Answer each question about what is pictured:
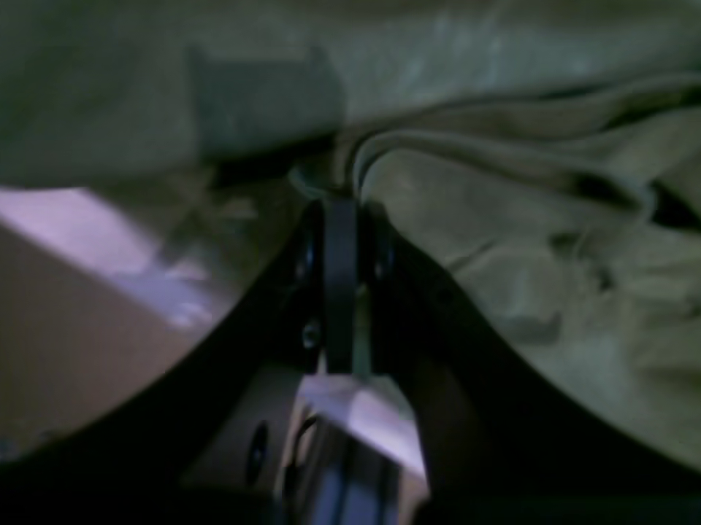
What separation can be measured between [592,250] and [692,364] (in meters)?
0.069

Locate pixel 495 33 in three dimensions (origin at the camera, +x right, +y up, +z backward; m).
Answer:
(0.035, 0.055, -0.095)

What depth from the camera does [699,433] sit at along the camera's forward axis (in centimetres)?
14.9

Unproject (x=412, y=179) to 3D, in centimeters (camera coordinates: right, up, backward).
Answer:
(1.8, 2.4, -11.7)

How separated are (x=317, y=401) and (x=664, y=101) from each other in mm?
164

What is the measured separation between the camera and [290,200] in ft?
0.453

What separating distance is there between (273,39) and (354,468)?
252mm

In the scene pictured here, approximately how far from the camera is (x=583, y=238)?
117mm

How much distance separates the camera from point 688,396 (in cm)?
14.6

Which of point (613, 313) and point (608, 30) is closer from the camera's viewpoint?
point (608, 30)

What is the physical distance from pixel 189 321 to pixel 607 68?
17.1cm

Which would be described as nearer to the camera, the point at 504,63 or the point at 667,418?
the point at 504,63

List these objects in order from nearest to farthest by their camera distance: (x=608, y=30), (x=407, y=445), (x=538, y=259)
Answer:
(x=608, y=30) < (x=538, y=259) < (x=407, y=445)

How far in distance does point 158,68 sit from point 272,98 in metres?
0.033

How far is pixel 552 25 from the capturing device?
94 millimetres

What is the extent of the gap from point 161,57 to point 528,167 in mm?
103

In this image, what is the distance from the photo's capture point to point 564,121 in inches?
4.06

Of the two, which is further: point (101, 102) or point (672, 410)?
point (672, 410)

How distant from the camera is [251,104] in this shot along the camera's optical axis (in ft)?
0.352

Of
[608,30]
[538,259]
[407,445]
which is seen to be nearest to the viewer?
[608,30]

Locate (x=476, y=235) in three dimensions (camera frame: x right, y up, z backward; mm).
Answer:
(39, 8, -122)

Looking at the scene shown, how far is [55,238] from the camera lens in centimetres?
16.8

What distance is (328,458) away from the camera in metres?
0.268
